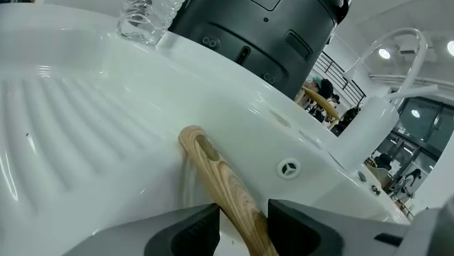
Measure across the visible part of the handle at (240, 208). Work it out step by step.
Real span ≈ 2.4 cm
Endpoints: (227, 216), (255, 201)
Span in pixels = sqrt((255 - 227)^2 + (216 - 201)^2) = 32 px
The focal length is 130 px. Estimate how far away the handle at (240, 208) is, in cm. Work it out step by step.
Distance = focal length * real span / span in pixels = 130 * 2.4 / 32 = 9.8 cm
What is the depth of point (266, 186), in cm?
14.4
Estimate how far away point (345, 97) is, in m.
5.710
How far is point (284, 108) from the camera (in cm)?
19.9
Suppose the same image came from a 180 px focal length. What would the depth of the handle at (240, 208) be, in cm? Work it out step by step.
Distance = focal length * real span / span in pixels = 180 * 2.4 / 32 = 13.5 cm
